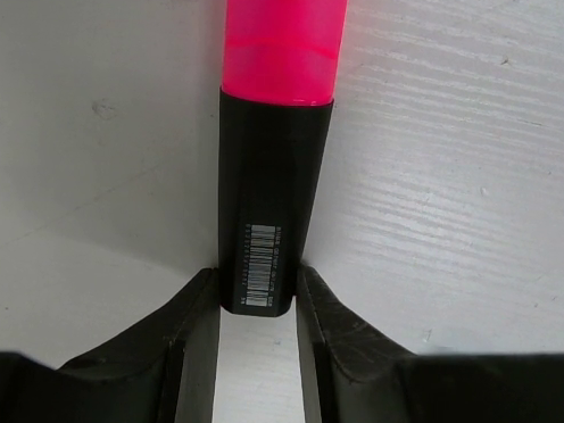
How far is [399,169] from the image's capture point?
0.127 metres

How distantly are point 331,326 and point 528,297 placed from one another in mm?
96

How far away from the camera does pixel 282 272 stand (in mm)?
133

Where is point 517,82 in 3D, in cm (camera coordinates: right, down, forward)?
(6.0, -3.3, 11.4)

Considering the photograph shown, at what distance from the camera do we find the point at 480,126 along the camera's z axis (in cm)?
12.0

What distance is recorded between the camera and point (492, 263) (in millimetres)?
144

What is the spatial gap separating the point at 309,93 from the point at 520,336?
12.3 cm

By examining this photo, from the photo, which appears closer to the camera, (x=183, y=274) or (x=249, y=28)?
(x=249, y=28)

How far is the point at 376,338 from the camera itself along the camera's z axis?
0.277 ft

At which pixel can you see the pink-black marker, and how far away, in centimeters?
(276,117), 10.4 centimeters

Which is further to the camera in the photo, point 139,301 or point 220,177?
point 139,301

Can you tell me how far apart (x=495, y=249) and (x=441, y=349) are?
47 millimetres

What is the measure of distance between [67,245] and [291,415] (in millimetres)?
116

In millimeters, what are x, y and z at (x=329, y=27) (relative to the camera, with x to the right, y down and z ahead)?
(10, -40, 98)

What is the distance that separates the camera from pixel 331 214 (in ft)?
0.443

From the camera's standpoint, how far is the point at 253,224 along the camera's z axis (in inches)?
4.75

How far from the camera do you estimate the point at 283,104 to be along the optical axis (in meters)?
0.102

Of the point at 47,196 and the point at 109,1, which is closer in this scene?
the point at 109,1
